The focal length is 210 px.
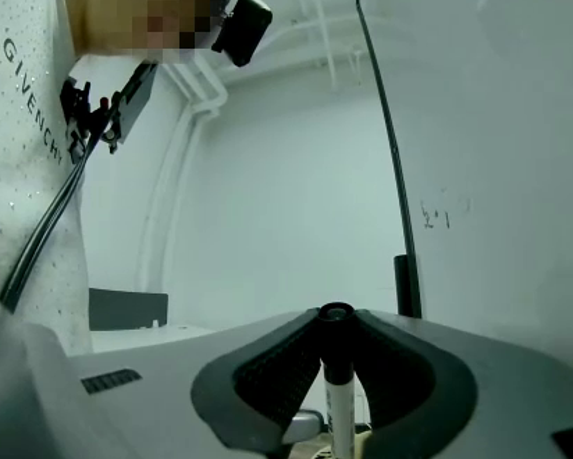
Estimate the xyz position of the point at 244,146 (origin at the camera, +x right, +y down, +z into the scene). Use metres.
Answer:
(-0.456, -0.833, 2.087)

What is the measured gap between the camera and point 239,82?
7.890 ft

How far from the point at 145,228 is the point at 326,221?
63.13 inches

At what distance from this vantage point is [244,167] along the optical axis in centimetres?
201.7

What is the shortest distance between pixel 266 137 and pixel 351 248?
1.377 m

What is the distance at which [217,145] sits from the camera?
222.4cm

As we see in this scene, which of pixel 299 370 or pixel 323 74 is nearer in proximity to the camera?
pixel 299 370

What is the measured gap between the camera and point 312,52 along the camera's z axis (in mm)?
1862

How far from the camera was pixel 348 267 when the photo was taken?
148.4 centimetres

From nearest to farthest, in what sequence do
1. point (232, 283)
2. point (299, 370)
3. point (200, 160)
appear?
point (299, 370)
point (232, 283)
point (200, 160)

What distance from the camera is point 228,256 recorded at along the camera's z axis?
185.3 cm

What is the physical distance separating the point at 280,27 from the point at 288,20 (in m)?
0.122

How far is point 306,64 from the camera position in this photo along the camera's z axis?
2088 millimetres

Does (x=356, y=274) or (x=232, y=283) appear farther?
(x=232, y=283)

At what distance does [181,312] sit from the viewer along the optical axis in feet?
6.280

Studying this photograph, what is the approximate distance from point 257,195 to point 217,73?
162.1 cm

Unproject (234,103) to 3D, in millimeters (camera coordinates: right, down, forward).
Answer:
(-695, -1505, 2342)

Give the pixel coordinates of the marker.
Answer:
[338,404]
